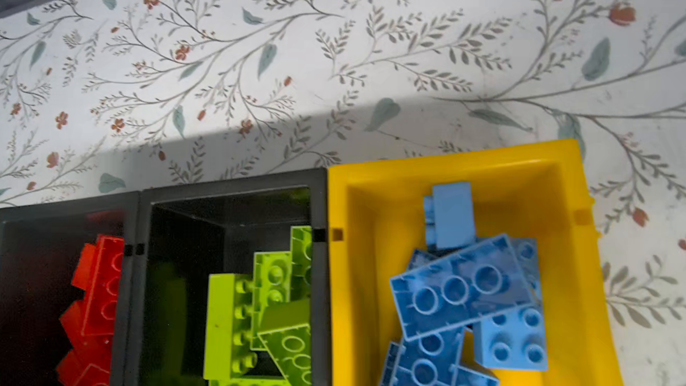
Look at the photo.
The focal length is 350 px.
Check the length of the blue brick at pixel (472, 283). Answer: 6.4 cm
